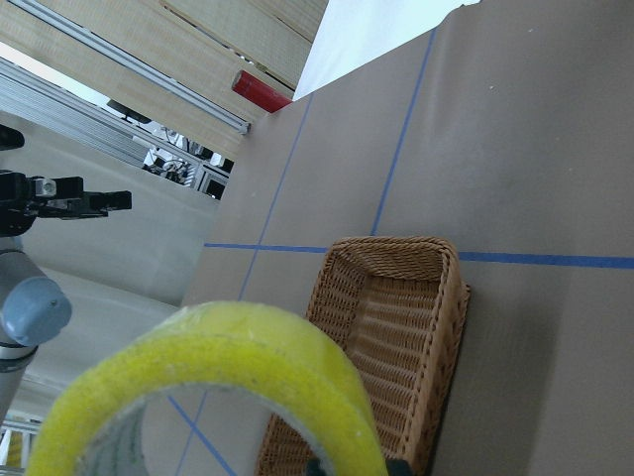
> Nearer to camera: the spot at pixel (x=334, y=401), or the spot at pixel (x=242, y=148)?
The spot at pixel (x=334, y=401)
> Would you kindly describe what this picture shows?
A yellow ring-shaped object is close to the camera above a brown woven basket on a grey surface marked with blue lines, with a red cylinder and part of a robot arm also in view.
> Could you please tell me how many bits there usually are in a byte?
Eight bits
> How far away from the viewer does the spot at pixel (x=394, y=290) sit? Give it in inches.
24.9 inches
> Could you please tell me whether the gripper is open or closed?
It appears to be partly open, with its dark fingertips apart on either side of the yellow ring's edge.
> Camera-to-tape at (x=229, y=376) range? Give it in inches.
4.1 inches
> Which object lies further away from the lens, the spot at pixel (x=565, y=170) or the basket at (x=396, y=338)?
The basket at (x=396, y=338)
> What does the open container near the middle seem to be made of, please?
Woven wicker or a similar material
